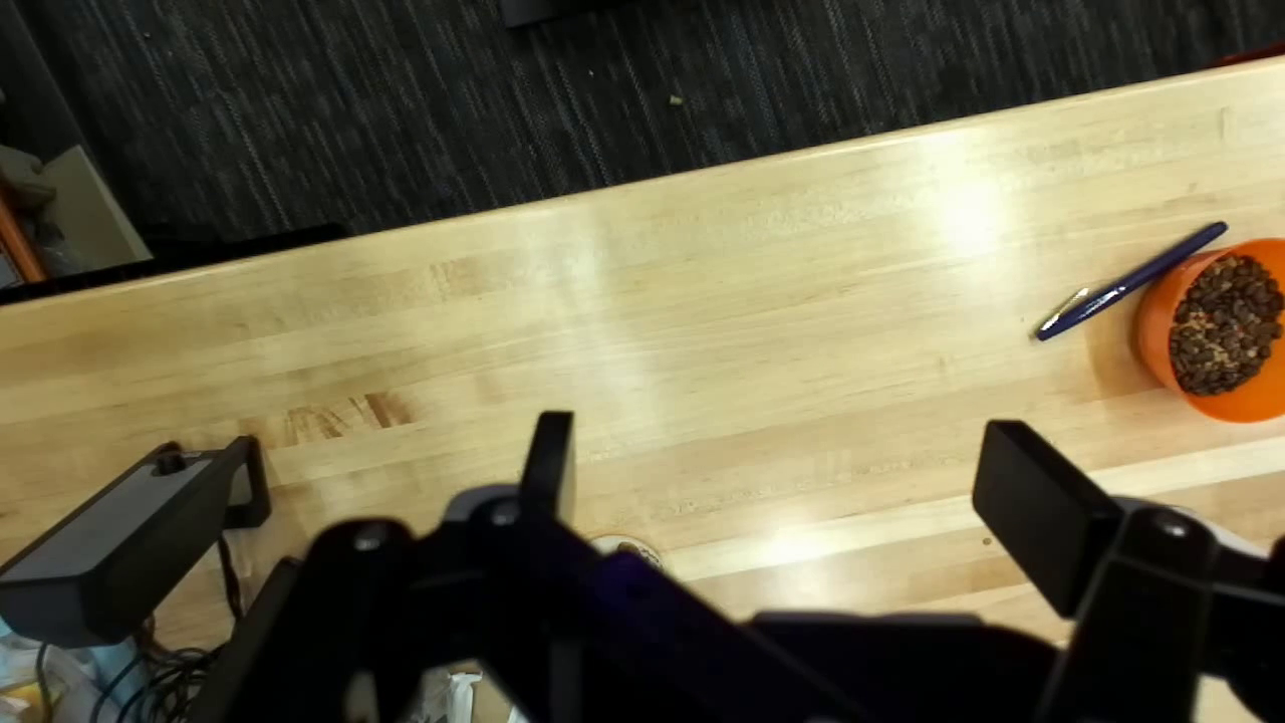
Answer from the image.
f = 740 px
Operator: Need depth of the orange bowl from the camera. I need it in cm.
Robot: ~48 centimetres
